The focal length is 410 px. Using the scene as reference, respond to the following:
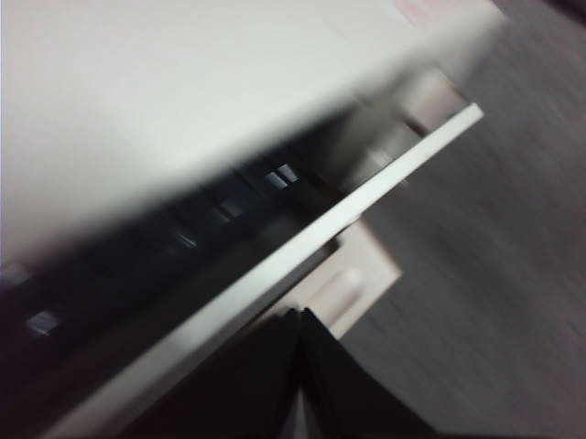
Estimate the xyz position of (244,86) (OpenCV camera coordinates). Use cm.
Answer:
(-1.7, -4.1, 12.9)

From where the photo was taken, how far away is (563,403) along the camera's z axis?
12.47 inches

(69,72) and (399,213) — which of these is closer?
(69,72)

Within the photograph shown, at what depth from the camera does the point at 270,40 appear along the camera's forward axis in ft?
0.468

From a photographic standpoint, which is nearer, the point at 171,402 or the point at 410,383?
the point at 171,402

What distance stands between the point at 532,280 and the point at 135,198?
14.34 inches

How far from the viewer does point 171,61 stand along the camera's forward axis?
0.420 feet

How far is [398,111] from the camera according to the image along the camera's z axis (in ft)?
0.742

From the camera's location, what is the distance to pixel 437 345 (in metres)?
0.319

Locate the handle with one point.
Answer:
(352,279)

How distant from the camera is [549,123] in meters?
0.487

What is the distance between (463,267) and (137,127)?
316 millimetres

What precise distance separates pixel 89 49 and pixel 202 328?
0.091m

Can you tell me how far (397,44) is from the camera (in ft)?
0.519

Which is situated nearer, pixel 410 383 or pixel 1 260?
pixel 1 260

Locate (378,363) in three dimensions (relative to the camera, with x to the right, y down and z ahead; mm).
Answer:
(57, 105, 303)

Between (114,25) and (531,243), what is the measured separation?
38.4 centimetres

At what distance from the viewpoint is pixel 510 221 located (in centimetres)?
39.7
